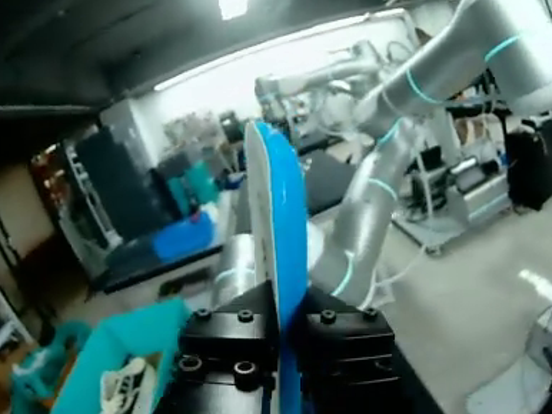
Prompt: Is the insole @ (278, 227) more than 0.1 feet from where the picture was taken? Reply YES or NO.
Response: YES

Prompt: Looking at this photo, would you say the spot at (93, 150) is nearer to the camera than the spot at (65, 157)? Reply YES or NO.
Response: YES

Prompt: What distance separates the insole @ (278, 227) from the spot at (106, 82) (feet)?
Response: approx. 18.4 feet

